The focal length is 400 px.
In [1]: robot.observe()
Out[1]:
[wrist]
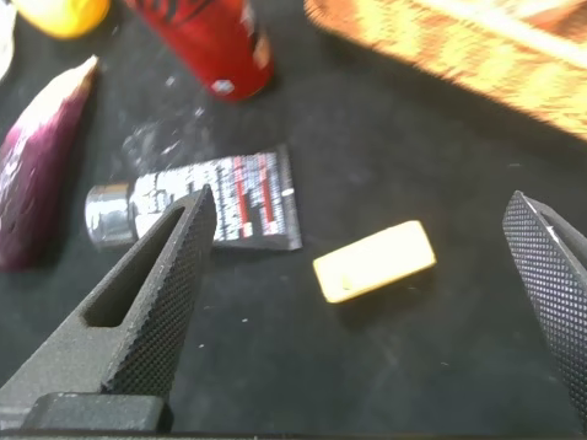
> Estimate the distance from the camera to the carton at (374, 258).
22.6 cm
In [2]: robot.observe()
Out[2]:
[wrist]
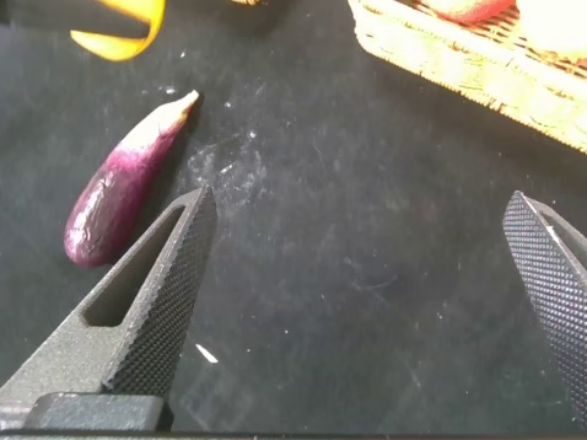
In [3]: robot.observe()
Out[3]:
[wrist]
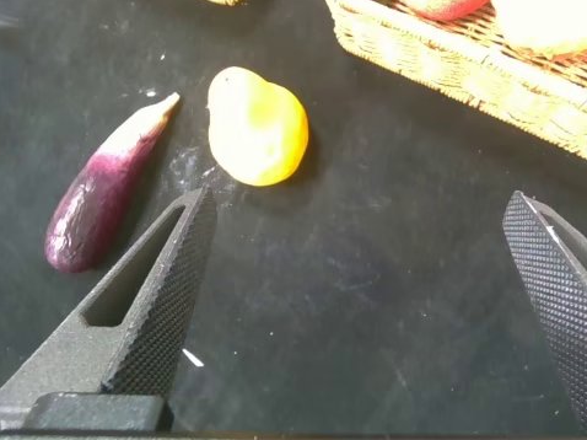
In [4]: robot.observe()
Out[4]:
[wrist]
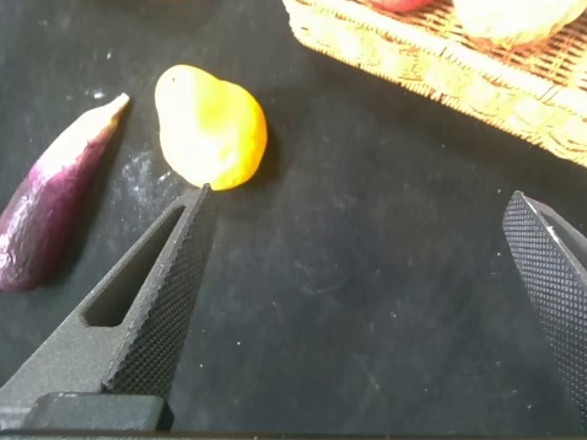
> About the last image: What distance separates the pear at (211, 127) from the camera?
24.4 cm
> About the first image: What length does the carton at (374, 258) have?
6.6 cm
